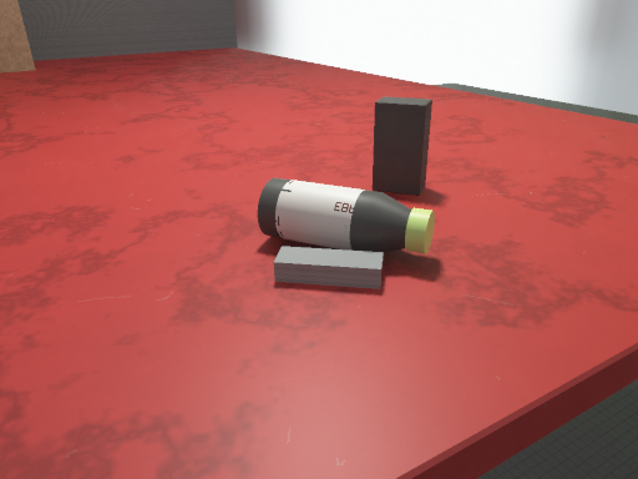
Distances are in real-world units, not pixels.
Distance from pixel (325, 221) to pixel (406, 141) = 14.5 cm
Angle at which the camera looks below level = 26 deg
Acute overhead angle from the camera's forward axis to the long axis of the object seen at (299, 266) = 80 deg
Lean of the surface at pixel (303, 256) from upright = 90 deg
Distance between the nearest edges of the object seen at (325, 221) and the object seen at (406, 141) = 9.8 cm
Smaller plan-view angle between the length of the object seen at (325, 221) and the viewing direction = 65 deg
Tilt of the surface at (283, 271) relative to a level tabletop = 90 deg
